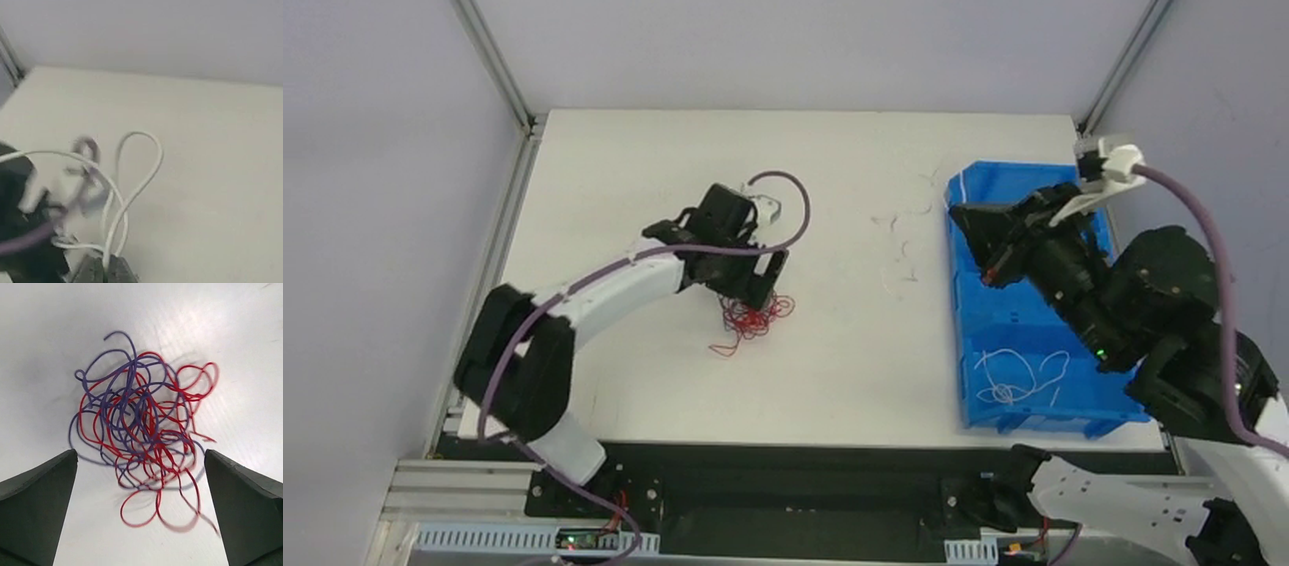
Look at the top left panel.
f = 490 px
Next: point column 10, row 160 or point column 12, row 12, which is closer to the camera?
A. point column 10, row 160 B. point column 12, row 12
A
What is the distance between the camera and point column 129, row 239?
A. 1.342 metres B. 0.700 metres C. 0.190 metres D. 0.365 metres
B
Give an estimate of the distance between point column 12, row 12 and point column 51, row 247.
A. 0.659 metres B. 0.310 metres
A
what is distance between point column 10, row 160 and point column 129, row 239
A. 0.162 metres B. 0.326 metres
B
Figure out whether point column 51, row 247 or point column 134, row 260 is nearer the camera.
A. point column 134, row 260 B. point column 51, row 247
B
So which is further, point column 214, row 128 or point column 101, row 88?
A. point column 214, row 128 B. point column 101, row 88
B
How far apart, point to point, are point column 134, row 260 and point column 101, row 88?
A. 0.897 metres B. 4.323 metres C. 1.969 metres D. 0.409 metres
D
